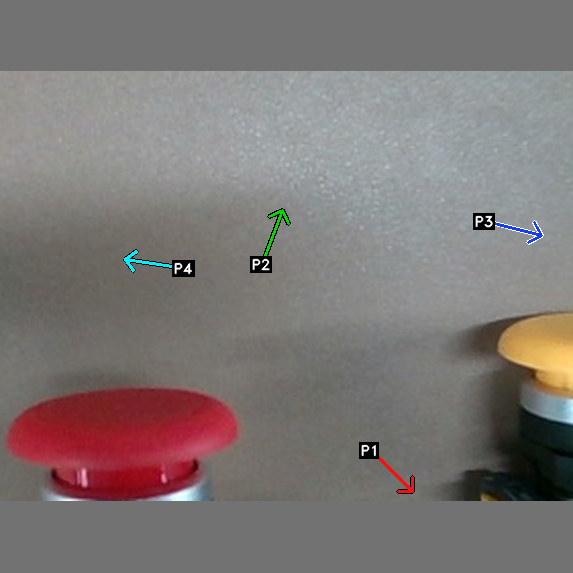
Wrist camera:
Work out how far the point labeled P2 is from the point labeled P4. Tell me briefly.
I'd say 1.5 inches.
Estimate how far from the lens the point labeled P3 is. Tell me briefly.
Looks like 7.4 inches.
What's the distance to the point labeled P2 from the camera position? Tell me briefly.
7.1 inches from the camera.
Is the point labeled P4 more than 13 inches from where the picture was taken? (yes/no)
No.
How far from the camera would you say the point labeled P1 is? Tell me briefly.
7.4 inches from the camera.
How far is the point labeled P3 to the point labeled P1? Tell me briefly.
That's roughly 2.6 inches.
